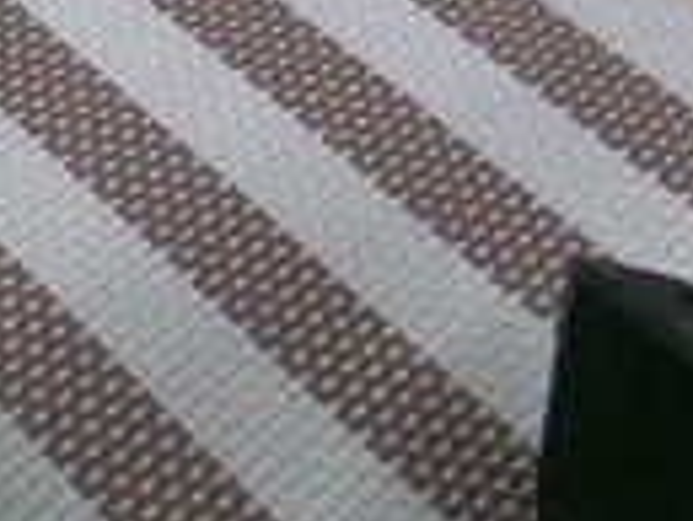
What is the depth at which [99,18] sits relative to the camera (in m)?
0.131

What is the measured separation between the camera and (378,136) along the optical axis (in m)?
0.129

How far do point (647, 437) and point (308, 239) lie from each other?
45 mm

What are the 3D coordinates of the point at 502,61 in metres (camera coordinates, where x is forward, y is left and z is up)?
(0.137, -0.016, 0.022)

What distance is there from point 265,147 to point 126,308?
0.081 ft

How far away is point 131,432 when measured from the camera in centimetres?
10.6

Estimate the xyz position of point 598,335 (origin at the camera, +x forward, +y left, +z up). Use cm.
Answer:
(9.0, -1.7, -0.5)

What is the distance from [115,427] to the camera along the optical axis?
10.6 centimetres

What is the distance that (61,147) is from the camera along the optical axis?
0.396 feet

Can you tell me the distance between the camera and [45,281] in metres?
0.112

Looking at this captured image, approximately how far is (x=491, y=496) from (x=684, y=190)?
4.2cm

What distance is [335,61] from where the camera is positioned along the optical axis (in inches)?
5.25

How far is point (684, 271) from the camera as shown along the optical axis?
12.7 centimetres

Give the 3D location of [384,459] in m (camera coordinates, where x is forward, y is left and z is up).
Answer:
(0.110, -0.003, -0.018)

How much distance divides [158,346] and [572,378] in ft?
0.127

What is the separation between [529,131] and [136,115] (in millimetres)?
42

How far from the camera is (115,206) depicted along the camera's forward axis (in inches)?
4.65
